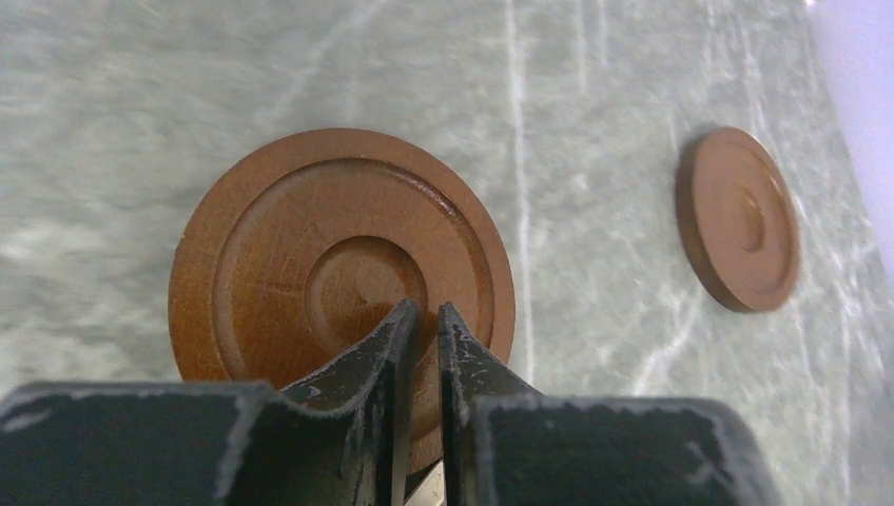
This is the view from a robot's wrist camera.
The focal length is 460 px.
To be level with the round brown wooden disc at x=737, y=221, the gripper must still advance 3.8in.
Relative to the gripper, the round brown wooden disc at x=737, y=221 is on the right.
